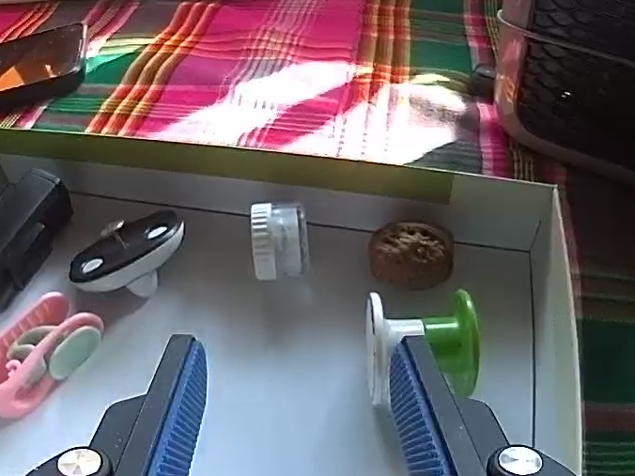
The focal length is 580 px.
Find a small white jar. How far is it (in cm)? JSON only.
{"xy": [278, 239], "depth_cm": 19.3}
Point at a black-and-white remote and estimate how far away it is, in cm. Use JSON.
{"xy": [125, 251], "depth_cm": 19.5}
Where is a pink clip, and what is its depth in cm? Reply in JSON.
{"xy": [29, 357], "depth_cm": 16.9}
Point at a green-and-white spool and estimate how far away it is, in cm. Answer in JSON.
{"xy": [460, 339], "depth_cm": 16.1}
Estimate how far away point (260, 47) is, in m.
0.330
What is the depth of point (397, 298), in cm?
20.0
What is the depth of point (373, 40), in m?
0.335
